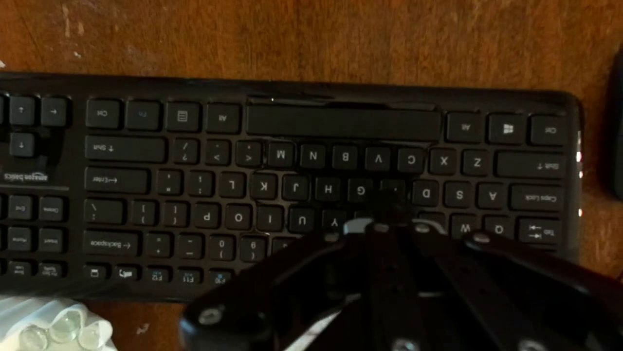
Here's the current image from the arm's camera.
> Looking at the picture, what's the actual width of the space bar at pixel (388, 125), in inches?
0.6 inches.
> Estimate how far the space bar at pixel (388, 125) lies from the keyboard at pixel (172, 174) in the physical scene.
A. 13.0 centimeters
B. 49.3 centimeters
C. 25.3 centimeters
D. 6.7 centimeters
A. 13.0 centimeters
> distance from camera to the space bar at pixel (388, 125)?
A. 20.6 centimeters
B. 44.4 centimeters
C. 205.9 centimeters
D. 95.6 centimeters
A. 20.6 centimeters
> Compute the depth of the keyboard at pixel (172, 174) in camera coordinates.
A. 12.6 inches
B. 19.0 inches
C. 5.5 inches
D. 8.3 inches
D. 8.3 inches
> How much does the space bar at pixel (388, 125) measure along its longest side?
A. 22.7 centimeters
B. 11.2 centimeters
B. 11.2 centimeters
